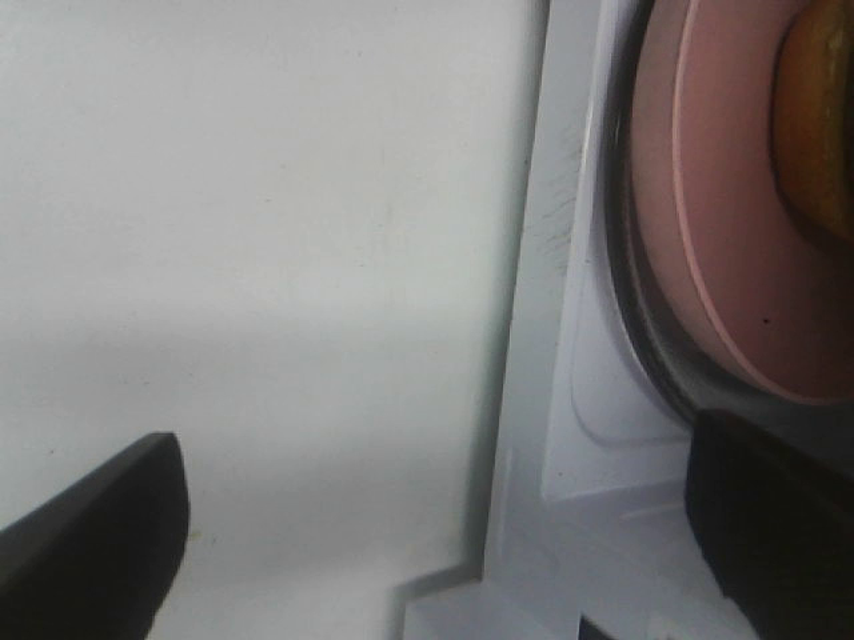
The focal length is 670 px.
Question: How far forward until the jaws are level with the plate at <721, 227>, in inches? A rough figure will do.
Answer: ~6 inches

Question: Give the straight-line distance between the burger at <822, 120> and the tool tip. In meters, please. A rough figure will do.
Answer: ~0.22 meters

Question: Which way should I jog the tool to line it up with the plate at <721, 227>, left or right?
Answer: Right

